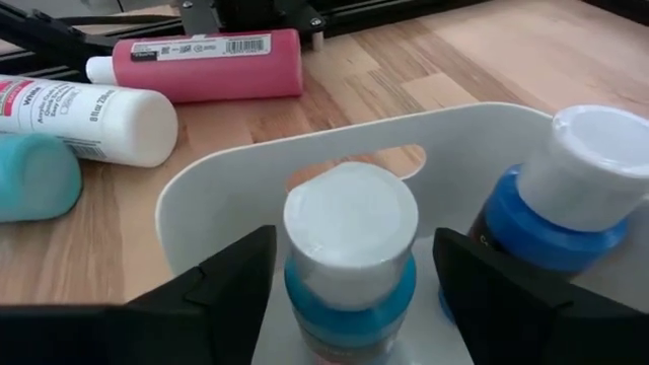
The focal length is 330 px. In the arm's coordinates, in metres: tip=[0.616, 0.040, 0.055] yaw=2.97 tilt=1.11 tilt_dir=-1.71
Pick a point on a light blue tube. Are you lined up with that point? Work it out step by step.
Light blue tube: pixel (37, 174)
Going straight down, the gripper lands at: (356, 312)
Error right in the image ≈ -0.171 m
Error up in the image ≈ 0.064 m
Image right, in the arm's axes = (cos(yaw), sin(yaw)) = (cos(2.97), sin(2.97)) = (-0.985, 0.171)
Image up, in the arm's axes = (-sin(yaw), cos(yaw)) = (-0.171, -0.985)
Move = error right · image right + error up · image up = -0.171 · (-0.985, 0.171) + 0.064 · (-0.171, -0.985) = (0.157, -0.092) m
New position = tip + move = (0.616, 0.040) + (0.157, -0.092) = (0.773, -0.052) m
Distance to move = √(0.157² + (-0.092)²) = 0.182 m
Lined up (within 0.02 m)? 0.182 ≥ 0.02, so no
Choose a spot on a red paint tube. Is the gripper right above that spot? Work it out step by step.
Red paint tube: pixel (208, 62)
Going straight down, the gripper lands at: (356, 312)
Error right in the image ≈ -0.097 m
Error up in the image ≈ 0.165 m
Image right, in the arm's axes = (cos(yaw), sin(yaw)) = (cos(2.97), sin(2.97)) = (-0.985, 0.171)
Image up, in the arm's axes = (-sin(yaw), cos(yaw)) = (-0.171, -0.985)
Move = error right · image right + error up · image up = -0.097 · (-0.985, 0.171) + 0.165 · (-0.171, -0.985) = (0.067, -0.179) m
New position = tip + move = (0.616, 0.040) + (0.067, -0.179) = (0.683, -0.139) m
Distance to move = √(0.067² + (-0.179)²) = 0.191 m
Lined up (within 0.02 m)? 0.191 ≥ 0.02, so no
